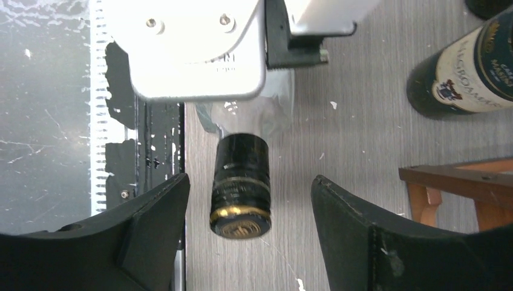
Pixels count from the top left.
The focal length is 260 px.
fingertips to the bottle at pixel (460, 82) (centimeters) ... 20
